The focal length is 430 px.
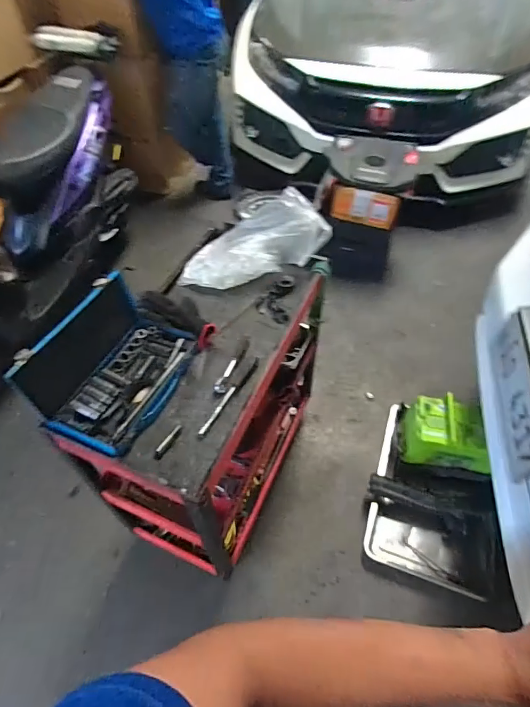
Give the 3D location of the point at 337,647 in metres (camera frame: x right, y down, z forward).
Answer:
(0.055, 0.225, 0.327)

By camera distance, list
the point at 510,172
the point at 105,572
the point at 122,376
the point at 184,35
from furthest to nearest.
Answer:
1. the point at 510,172
2. the point at 184,35
3. the point at 105,572
4. the point at 122,376

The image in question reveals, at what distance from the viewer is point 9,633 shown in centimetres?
132.7

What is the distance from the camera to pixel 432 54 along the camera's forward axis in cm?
225.2

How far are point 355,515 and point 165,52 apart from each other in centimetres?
227.1

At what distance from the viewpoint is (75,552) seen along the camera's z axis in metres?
1.393

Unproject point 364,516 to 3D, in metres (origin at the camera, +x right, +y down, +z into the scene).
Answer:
(0.325, 0.534, 1.393)

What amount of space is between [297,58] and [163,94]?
2.652 ft

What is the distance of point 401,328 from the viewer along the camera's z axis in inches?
71.62

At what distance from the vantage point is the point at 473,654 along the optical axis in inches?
13.15

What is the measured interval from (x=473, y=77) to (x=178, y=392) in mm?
2272

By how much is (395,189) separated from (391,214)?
11.2cm

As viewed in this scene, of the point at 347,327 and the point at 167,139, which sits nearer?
the point at 347,327

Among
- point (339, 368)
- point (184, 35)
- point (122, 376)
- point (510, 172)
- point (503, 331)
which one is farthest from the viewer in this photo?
point (510, 172)

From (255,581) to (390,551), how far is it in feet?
1.389

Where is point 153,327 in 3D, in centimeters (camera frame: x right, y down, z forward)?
(-25.0, -5.8, 96.0)

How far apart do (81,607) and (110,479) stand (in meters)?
0.577

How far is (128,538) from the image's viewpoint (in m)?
1.367

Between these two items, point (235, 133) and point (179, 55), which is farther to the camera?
point (235, 133)

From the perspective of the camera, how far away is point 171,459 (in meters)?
0.793

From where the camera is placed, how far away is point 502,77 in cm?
207.4

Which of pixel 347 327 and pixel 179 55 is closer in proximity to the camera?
pixel 347 327

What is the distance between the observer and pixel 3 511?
1.440m
